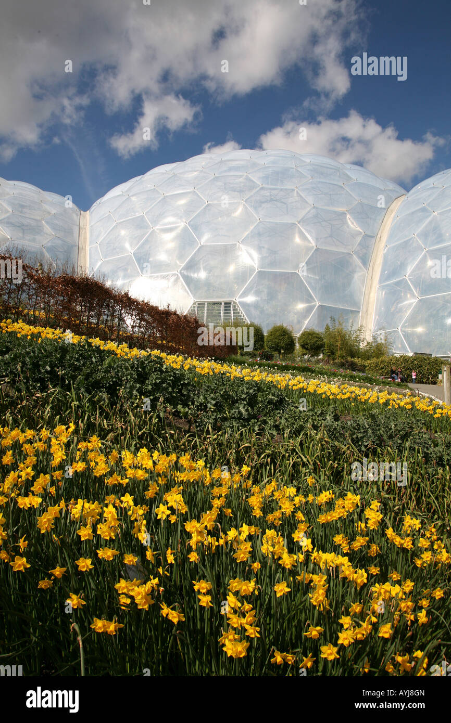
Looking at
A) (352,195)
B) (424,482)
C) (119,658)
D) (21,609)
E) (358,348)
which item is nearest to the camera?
(119,658)

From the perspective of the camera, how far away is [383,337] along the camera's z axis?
22781mm

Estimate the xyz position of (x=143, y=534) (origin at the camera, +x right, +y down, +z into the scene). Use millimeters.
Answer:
(-351, 746, 1637)

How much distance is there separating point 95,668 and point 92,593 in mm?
244

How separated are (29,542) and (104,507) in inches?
16.2

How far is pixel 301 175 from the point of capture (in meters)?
25.5

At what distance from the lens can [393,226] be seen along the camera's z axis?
973 inches

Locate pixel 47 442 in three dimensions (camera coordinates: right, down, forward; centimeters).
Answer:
(-135, 62, 289)

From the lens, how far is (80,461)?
2.43 meters

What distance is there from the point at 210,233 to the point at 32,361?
2034cm

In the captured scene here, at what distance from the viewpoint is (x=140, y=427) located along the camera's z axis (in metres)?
4.05

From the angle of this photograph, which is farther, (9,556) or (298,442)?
(298,442)

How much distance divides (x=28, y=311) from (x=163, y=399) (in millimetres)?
6788

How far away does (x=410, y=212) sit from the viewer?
24016 mm

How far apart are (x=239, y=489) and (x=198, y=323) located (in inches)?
595

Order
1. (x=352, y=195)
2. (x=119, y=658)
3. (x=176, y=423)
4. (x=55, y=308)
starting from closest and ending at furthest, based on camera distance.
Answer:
(x=119, y=658), (x=176, y=423), (x=55, y=308), (x=352, y=195)

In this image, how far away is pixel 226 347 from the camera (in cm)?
1783

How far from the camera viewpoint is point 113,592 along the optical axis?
152 cm

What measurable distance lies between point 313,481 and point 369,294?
78.7ft

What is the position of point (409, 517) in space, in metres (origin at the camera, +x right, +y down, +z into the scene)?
(0.99, 0.84, 2.06)

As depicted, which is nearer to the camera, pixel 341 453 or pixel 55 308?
pixel 341 453

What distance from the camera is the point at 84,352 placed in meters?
5.20

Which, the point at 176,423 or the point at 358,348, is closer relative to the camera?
the point at 176,423
